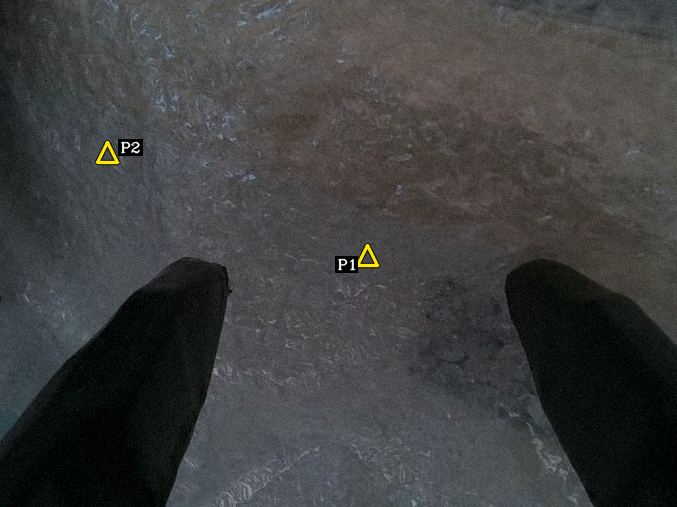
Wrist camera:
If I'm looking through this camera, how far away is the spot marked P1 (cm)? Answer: 11.6
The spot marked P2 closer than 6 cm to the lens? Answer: no
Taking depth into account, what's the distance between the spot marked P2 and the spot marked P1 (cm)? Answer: 9.3
